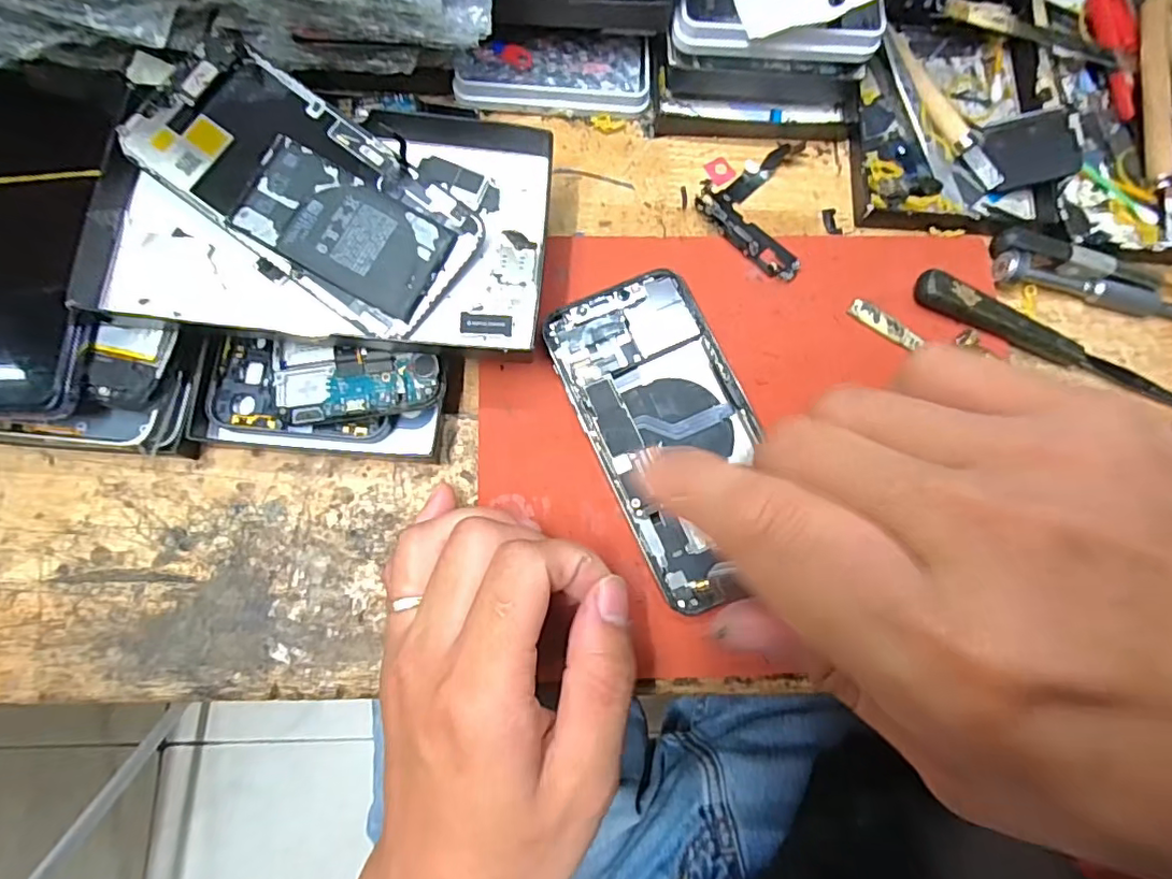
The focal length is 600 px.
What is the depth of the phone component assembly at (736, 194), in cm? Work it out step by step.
Opposite edges: (785, 143), (785, 281)
Real size across the view ~ 6.9 cm
Size in pixels = 281 - 143 = 138 px
Distance from the camera = focal length * real size / size in pixels = 600 * 6.9 / 138 = 30.0 cm
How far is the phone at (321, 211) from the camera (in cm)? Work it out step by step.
Opposite edges: (154, 91), (448, 289)
Real size across the view ~ 14.5 cm
Size in pixels = sqrt((448 - 154)**2 + (289 - 91)**2) = 354 px
Distance from the camera = focal length * real size / size in pixels = 600 * 14.5 / 354 = 24.6 cm
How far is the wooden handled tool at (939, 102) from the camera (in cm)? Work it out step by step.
Opposite edges: (885, 36), (999, 188)
Real size across the view ~ 9.9 cm
Size in pixels = sqrt((999 - 885)**2 + (188 - 36)**2) = 190 px
Distance from the camera = focal length * real size / size in pixels = 600 * 9.9 / 190 = 31.3 cm
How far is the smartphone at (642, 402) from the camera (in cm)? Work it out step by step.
Opposite edges: (592, 294), (741, 596)
Real size across the view ~ 15.0 cm
Size in pixels = sqrt((741 - 592)**2 + (596 - 294)**2) = 337 px
Distance from the camera = focal length * real size / size in pixels = 600 * 15.0 / 337 = 26.7 cm
